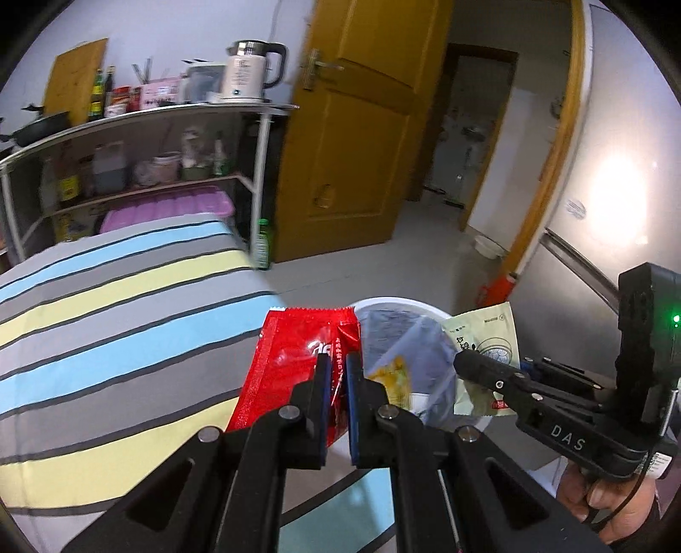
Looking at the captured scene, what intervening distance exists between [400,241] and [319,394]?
5.693 ft

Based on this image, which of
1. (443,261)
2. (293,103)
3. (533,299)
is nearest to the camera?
(533,299)

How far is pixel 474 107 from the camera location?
2301mm

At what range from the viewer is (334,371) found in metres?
0.114

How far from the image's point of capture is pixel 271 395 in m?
0.114

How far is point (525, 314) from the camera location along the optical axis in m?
0.531

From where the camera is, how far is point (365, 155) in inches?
44.13

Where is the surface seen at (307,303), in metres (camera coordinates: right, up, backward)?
(-0.117, -0.048, -1.056)

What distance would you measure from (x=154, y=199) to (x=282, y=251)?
0.652m

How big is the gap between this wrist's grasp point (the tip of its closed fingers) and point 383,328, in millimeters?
292

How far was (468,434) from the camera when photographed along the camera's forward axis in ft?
0.206

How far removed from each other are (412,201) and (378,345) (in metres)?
2.628

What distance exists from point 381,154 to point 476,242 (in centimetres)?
127.4

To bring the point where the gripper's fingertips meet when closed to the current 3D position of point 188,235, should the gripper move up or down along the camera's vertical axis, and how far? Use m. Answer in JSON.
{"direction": "up", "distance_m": 0.122}

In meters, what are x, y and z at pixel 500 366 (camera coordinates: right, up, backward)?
(0.101, -0.045, -0.134)

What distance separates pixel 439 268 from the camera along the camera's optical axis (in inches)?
61.34

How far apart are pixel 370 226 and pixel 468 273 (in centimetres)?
75.7

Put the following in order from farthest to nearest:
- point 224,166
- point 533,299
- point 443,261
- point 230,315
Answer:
point 443,261 > point 224,166 > point 533,299 > point 230,315

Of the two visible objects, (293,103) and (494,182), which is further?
(494,182)

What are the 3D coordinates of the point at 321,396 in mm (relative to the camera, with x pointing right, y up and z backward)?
(-5, -37, -89)

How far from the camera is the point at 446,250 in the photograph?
5.984 feet

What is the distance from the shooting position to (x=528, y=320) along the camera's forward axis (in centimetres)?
52.6

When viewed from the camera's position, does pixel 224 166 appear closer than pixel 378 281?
Yes

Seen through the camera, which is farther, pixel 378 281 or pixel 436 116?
pixel 436 116

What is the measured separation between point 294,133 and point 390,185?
66.1cm

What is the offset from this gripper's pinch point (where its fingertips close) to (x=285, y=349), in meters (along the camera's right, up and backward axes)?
(-0.026, 0.006, 0.002)

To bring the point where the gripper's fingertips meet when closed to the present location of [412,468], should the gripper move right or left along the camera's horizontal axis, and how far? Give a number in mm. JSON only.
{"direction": "right", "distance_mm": 20}
